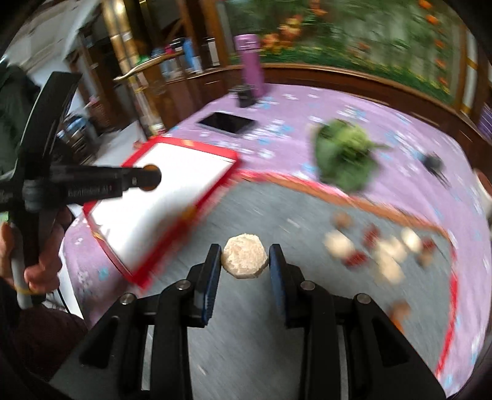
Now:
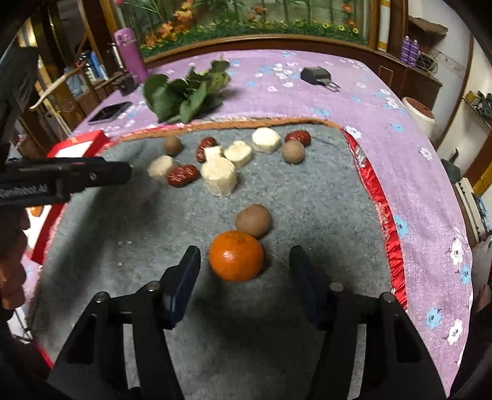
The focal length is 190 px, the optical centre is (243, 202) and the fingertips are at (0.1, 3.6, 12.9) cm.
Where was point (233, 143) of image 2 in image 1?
[390, 238]
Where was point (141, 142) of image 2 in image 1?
[298, 194]
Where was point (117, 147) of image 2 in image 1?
[265, 187]
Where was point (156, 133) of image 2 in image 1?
[314, 190]
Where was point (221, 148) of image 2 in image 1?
[385, 242]
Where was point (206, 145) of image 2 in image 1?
[374, 234]
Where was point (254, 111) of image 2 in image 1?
[398, 202]
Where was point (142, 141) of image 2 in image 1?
[299, 194]
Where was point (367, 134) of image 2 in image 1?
[459, 242]
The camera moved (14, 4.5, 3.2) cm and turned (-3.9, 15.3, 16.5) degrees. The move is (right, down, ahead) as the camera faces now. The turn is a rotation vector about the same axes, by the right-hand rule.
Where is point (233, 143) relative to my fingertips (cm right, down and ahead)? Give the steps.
In image 1: (390, 238)
Lens distortion: too large to triangulate
Estimated depth ≈ 17.9 cm
Right of the camera ≈ -1.0 cm
Down from the camera ≈ -5.8 cm
From the fingertips = (right, down, depth) - fingertips = (-1.0, -5.8, 17.9) - (0.1, 3.6, 12.9) = (-1.1, -9.4, 5.0) cm
Would closing now pinch that exact spot? no
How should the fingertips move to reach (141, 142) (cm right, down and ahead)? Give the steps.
In image 1: (298, 194)
Lens distortion: too large to triangulate
Estimated depth ≈ 22.4 cm
Right of the camera ≈ -14.0 cm
Down from the camera ≈ -8.3 cm
From the fingertips = (right, down, depth) - fingertips = (-14.0, -8.3, 22.4) - (0.1, 3.6, 12.9) = (-14.1, -11.9, 9.5) cm
Would closing now pinch that exact spot? no
